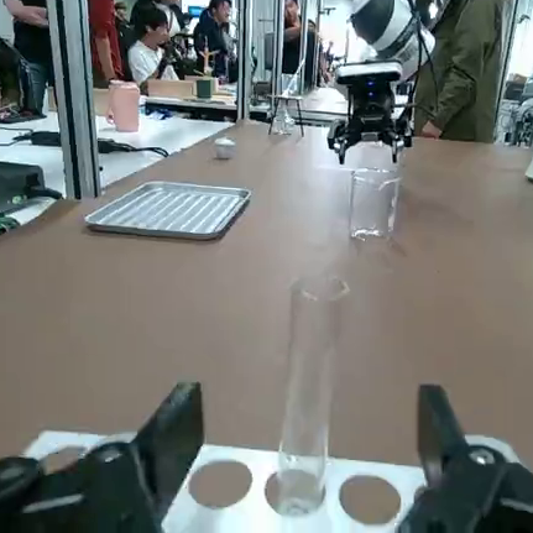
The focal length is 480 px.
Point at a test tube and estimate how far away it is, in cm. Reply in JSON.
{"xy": [319, 297], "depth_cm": 15.5}
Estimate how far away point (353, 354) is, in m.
0.438
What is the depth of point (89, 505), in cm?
7.9
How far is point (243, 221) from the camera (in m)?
0.756
